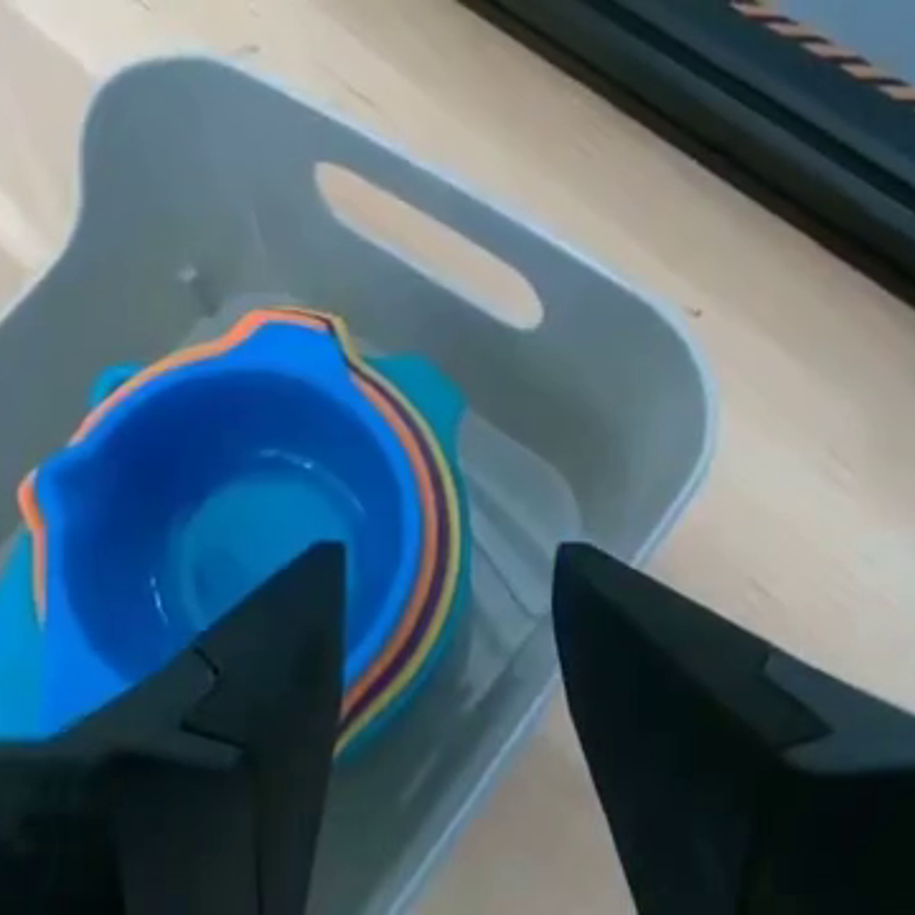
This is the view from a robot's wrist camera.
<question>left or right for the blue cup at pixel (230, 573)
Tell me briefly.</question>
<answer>The blue cup at pixel (230, 573) is positioned to the gripper's left.</answer>
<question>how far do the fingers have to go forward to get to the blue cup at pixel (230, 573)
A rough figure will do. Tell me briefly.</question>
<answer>The approach depth from the fingertips to the blue cup at pixel (230, 573) is about 5cm.</answer>
